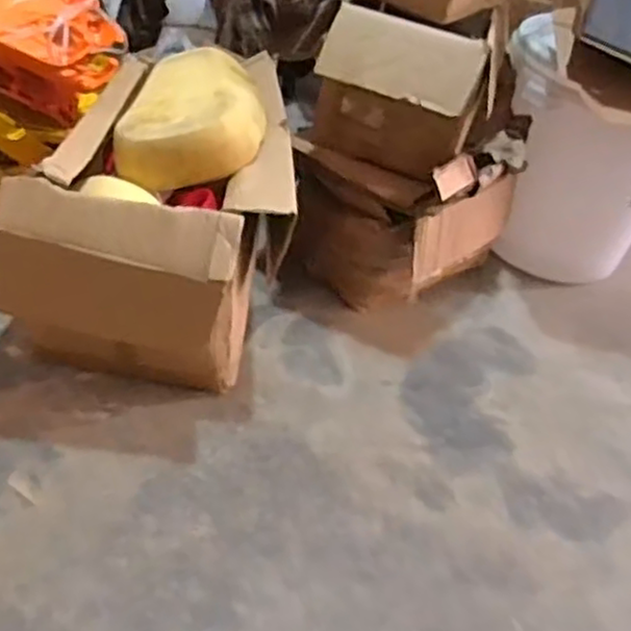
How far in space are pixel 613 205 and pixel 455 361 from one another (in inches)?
20.16

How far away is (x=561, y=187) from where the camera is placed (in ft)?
5.65

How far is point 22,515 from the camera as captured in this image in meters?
1.13

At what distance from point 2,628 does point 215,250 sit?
0.61m

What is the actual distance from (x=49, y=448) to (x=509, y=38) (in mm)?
1403

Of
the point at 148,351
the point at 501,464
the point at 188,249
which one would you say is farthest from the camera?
the point at 501,464

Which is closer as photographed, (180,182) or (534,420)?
(180,182)

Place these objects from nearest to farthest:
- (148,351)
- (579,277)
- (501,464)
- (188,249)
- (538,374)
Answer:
(188,249) < (148,351) < (501,464) < (538,374) < (579,277)

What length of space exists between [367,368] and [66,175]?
74.2 centimetres

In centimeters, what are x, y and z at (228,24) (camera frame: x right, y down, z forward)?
(-24.5, -82.3, 196.2)

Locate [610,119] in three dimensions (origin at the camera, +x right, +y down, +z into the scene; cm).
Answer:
(60.2, -41.1, 155.5)

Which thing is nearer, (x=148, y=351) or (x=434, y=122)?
(x=148, y=351)

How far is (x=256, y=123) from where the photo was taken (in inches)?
49.91

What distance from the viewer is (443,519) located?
129.7 cm

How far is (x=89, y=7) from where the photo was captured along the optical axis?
1.54 m

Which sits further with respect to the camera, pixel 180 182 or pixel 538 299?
pixel 538 299

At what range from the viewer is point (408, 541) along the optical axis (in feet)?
4.07

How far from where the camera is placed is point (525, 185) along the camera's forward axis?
5.920ft

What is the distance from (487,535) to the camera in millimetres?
1294

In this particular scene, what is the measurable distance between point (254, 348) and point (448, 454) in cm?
43.0

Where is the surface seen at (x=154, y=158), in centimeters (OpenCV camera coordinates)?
(-26.9, -26.2, 116.6)

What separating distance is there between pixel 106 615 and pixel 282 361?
2.009 feet

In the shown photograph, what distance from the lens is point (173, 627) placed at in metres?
1.06
